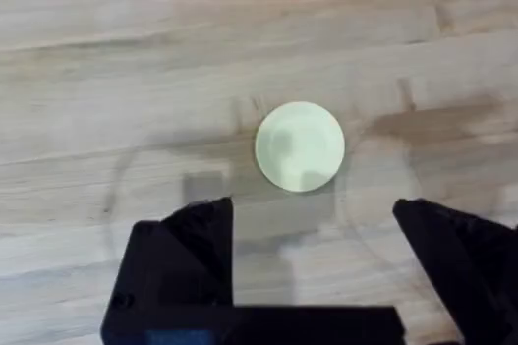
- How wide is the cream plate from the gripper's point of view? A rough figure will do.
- Somewhere near 12 cm.
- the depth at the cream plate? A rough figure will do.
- Close to 46 cm.
